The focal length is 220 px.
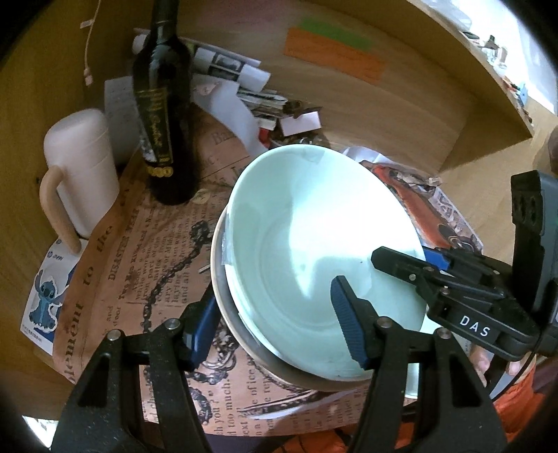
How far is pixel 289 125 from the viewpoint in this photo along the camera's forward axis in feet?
1.171

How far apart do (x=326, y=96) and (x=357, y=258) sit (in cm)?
37.1

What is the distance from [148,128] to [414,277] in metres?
0.280

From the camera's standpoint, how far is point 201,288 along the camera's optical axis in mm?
188

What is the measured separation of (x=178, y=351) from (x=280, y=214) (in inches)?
4.40

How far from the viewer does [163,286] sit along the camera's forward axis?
178 millimetres

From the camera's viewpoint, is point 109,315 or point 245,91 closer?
point 109,315

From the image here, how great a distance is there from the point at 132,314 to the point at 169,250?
82 millimetres

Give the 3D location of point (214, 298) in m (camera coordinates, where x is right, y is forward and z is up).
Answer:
(-0.030, 0.092, -0.035)

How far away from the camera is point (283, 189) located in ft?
0.489

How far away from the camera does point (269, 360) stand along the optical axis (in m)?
0.083

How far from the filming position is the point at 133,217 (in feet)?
0.781

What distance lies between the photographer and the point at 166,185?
0.246m

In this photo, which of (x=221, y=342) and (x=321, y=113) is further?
(x=321, y=113)

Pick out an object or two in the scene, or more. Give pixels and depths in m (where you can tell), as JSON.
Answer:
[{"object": "grey bowl", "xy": [223, 296], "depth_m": 0.090}, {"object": "dark wine bottle", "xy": [160, 122], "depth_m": 0.185}, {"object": "newspaper-covered table", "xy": [146, 265], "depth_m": 0.193}, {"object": "pink lidded jug", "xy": [84, 167]}, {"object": "pale green bowl", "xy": [314, 227], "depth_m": 0.165}]

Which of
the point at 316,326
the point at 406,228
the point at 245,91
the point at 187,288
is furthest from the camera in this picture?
the point at 245,91

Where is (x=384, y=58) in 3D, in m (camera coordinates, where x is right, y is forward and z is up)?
(0.222, 0.307, 0.349)

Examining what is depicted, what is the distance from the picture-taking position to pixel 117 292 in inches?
6.45
